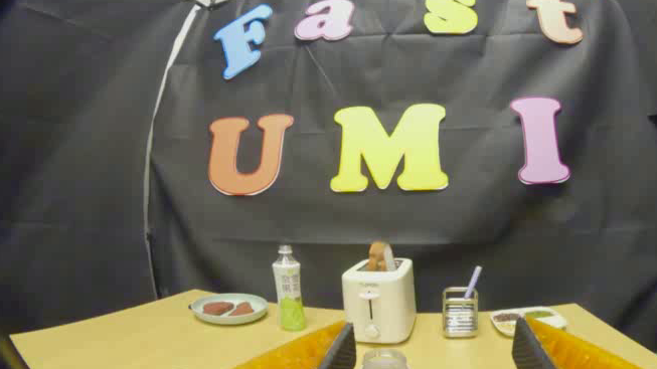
| pixel of the taller bottle | x=289, y=289 |
| camera-to-small metal holder distance | 55.9 centimetres |
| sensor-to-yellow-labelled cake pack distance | not visible |
| the white toaster distance from lens | 55.7 centimetres |
| distant one of pixel x=626, y=252, pixel x=345, y=61 | pixel x=345, y=61 |
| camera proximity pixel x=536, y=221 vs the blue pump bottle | no blue pump bottle in view |
| depth of the round plate | 74.6 centimetres |
